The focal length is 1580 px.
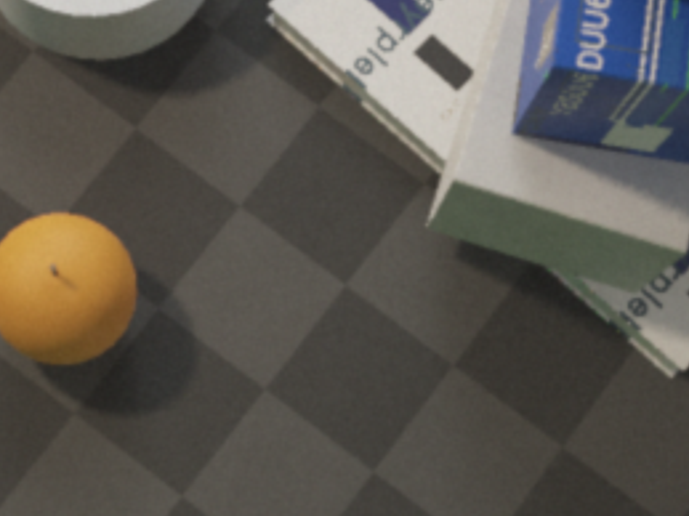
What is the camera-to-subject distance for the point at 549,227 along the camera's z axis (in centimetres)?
60.6

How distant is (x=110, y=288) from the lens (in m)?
0.604

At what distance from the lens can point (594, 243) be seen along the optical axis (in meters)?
0.608

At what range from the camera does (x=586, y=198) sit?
1.933 feet
